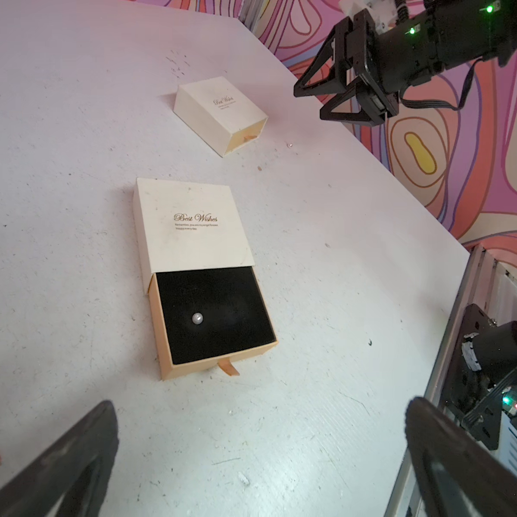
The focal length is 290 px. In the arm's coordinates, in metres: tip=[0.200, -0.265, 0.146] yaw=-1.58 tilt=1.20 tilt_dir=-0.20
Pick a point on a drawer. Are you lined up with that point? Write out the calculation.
Drawer: at (245, 339)
Where the gripper would land, going straight down: (165, 461)
Error right in the picture ≈ 0.041 m
Error up in the picture ≈ 0.074 m
Picture right, in the arm's axes = (cos(yaw), sin(yaw)) = (cos(-1.58), sin(-1.58)) = (-0.009, -1.000)
Picture up, in the arm's axes = (-sin(yaw), cos(yaw)) = (1.000, -0.009)
Move = error right * picture right + error up * picture up = 0.041 * (-0.009, -1.000) + 0.074 * (1.000, -0.009) = (0.074, -0.042) m
Target = tip + move = (0.200, -0.265) + (0.074, -0.042) = (0.274, -0.307) m
Distance to move = sqrt(0.074^2 + (-0.042)^2) = 0.085 m
Lined up (within 0.02 m)? 0.085 >= 0.02, so no
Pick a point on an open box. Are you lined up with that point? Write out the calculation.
Open box: at (191, 223)
Where the gripper would land, going straight down: (165, 461)
Error right in the picture ≈ -0.017 m (measured parallel to the ground, though from here the point appears right of the landing spot)
Error up in the picture ≈ 0.160 m
Picture right, in the arm's axes = (cos(yaw), sin(yaw)) = (cos(-1.58), sin(-1.58)) = (-0.009, -1.000)
Picture up, in the arm's axes = (-sin(yaw), cos(yaw)) = (1.000, -0.009)
Move = error right * picture right + error up * picture up = -0.017 * (-0.009, -1.000) + 0.160 * (1.000, -0.009) = (0.160, 0.016) m
Target = tip + move = (0.200, -0.265) + (0.160, 0.016) = (0.360, -0.249) m
Distance to move = sqrt(0.160^2 + 0.016^2) = 0.161 m
Lined up (within 0.02 m)? 0.161 >= 0.02, so no
